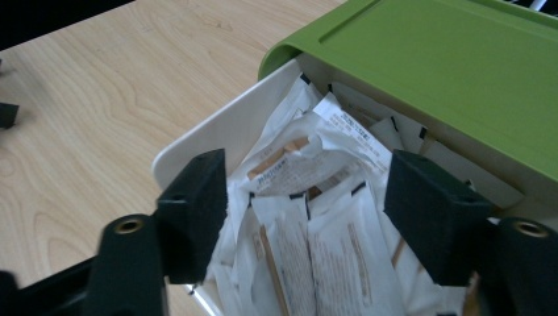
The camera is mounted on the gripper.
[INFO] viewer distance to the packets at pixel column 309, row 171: 15 cm
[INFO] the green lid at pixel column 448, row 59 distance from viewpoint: 14 cm
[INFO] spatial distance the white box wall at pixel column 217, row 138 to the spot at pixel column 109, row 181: 15 cm
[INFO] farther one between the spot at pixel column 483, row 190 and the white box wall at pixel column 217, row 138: the spot at pixel column 483, row 190
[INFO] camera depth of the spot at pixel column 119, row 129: 27 cm
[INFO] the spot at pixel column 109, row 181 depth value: 24 cm
